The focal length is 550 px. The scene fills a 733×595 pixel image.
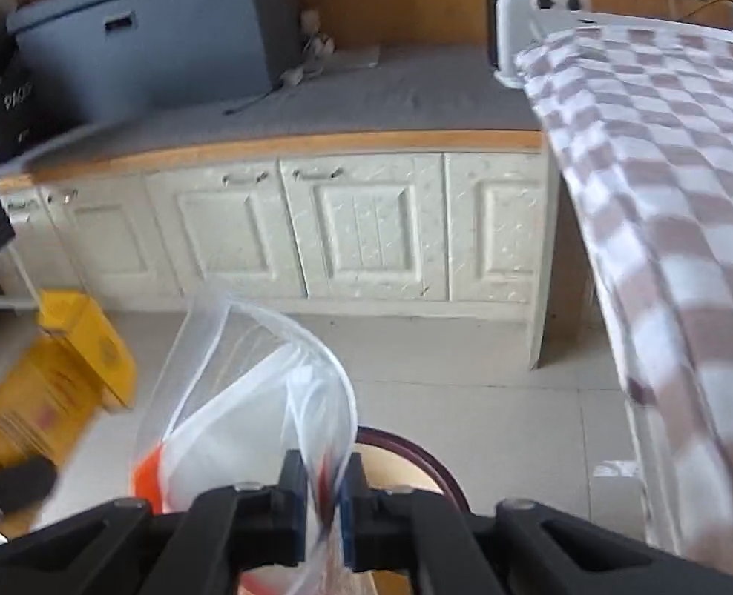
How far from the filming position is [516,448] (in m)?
1.034

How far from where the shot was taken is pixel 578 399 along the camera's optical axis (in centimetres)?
110.9

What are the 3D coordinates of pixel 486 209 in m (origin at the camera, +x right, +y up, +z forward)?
(0.252, 0.186, 1.134)

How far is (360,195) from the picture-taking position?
1166mm

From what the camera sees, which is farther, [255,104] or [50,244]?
[50,244]

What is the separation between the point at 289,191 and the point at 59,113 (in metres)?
0.767

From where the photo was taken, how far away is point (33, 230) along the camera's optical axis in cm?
137.0

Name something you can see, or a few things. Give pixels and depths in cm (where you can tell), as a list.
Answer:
- clear plastic bag [241, 385]
- checkered table [723, 170]: 34.0 cm
- round wooden stool seat [404, 467]: 48.1 cm

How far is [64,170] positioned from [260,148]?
0.539m

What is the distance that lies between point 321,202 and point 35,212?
82.3 centimetres

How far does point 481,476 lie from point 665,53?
789 millimetres

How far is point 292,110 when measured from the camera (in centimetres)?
115.0

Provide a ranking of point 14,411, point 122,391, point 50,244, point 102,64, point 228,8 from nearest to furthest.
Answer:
point 14,411 → point 122,391 → point 228,8 → point 102,64 → point 50,244

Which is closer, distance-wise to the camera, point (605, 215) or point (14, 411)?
point (14, 411)

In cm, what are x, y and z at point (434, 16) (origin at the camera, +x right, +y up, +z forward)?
(19.9, 78.7, 140.0)

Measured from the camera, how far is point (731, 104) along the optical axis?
1.477 ft

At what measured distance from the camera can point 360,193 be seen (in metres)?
1.162

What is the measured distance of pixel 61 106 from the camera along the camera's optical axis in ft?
4.310
